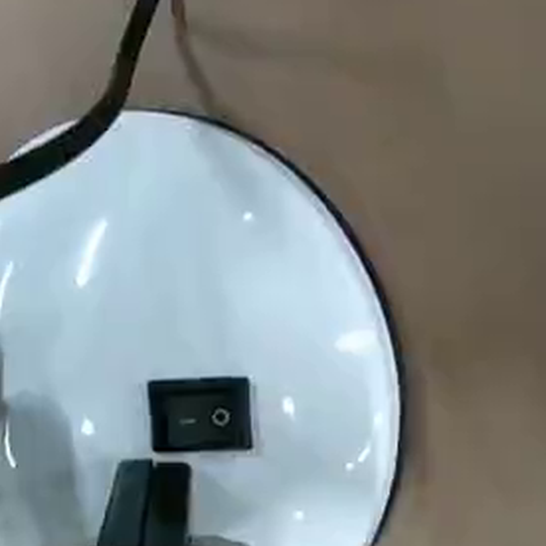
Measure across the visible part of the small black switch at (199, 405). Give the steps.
Actual span ≈ 1.7 cm
Opposite edges: (199, 378), (199, 450)
Span in the image = 450 − 378 = 72 px
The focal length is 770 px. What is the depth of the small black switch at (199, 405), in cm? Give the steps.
Distance from the camera = focal length × actual span ÷ span in the image = 770 × 1.7 ÷ 72 = 18.2 cm
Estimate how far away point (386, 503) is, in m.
0.16
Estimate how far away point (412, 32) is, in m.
0.16
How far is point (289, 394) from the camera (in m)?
0.17
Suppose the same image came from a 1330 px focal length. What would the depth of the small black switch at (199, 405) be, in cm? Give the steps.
Distance from the camera = focal length × actual span ÷ span in the image = 1330 × 1.7 ÷ 72 = 31.4 cm
